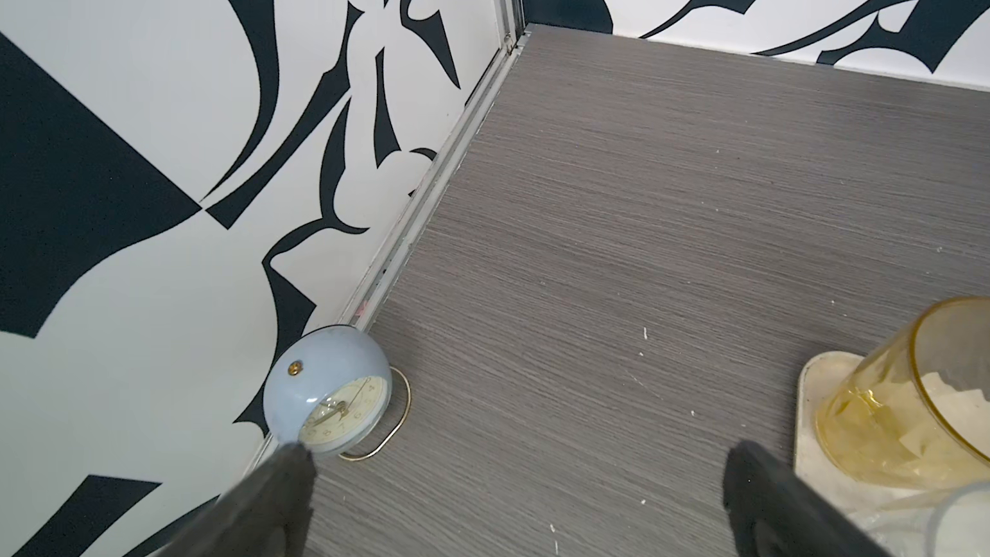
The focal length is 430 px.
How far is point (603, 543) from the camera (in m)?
0.30
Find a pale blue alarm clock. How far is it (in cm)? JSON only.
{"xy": [330, 378], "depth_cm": 29.6}
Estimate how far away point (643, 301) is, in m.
0.39
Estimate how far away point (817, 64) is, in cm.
51.8
